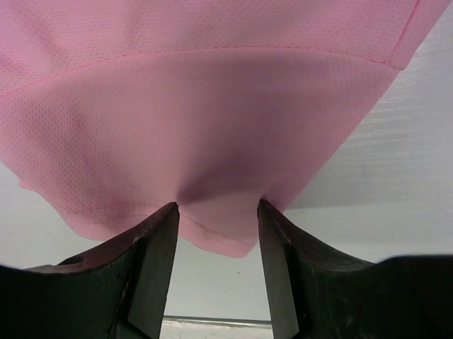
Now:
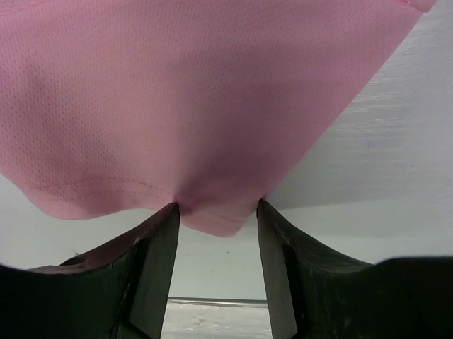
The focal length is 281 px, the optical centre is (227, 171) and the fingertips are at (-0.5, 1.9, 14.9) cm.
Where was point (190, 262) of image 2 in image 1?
[203, 282]
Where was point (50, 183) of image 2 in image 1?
[85, 208]
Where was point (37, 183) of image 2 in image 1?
[74, 209]
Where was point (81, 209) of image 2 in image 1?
[109, 231]
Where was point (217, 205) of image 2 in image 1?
[226, 225]
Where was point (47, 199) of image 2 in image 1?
[81, 222]
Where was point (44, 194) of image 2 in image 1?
[79, 218]
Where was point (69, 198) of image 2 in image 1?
[99, 221]
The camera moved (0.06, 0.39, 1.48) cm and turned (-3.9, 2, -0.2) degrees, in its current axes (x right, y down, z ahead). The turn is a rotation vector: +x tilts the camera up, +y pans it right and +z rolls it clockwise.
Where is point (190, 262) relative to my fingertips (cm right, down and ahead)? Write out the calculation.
In image 1: (203, 282)
Lens distortion: small
With the camera's turn undone = (203, 282) rotated by (3.9, -2, 0.2) degrees = (193, 261)
Parallax in x = 193 − 190 = 3 px, too small to triangulate
Estimated depth ≈ 19.7 cm
Right of the camera = (x − centre x) × depth / focal length = (190 − 227) × 19.7 / 281 = -2.6 cm
Down from the camera = (y − centre y) × depth / focal length = (262 − 171) × 19.7 / 281 = 6.4 cm
Offset = (right, down, depth) − fingertips = (-2.6, 6.4, 19.7) − (-0.5, 1.9, 14.9) = (-2.1, 4.5, 4.8) cm
Between the fingers? no
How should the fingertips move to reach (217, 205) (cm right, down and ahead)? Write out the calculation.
In image 1: (226, 225)
Lens distortion: small
With the camera's turn undone = (226, 225) rotated by (3.9, -2, 0.2) degrees = (216, 205)
Parallax in x = 216 − 217 = -1 px, too small to triangulate
Estimated depth ≈ 14.8 cm
Right of the camera = (x − centre x) × depth / focal length = (217 − 227) × 14.8 / 281 = -0.5 cm
Down from the camera = (y − centre y) × depth / focal length = (205 − 171) × 14.8 / 281 = 1.8 cm
Offset = (right, down, depth) − fingertips = (-0.5, 1.8, 14.8) − (-0.5, 1.9, 14.9) = (0.0, -0.1, -0.1) cm
Between the fingers? yes
